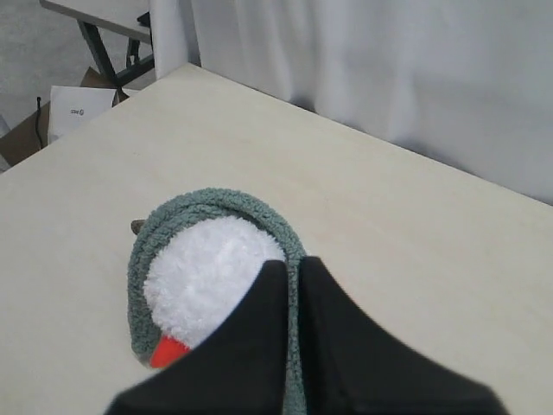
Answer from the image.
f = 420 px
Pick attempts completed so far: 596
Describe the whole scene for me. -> A fluffy white object with a red part lies on a pale tabletop, with a strip of grey-green fuzzy material curving around it. Dark gripper parts reach in from the bottom edge. Behind the table are pale hanging fabric, part of another table and some boxes or packaging on the floor.
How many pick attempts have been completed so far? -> 596 pick attempts
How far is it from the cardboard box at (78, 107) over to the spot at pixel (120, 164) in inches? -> About 30.4 inches.
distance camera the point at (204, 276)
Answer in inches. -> About 11.3 inches.
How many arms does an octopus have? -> An octopus has eight arms.
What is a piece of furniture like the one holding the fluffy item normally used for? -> It is a table, normally used as a flat surface for working or putting things on.
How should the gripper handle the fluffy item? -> Close gently around its soft body and lift it slowly, without squeezing hard or tugging on the fuzzy material.
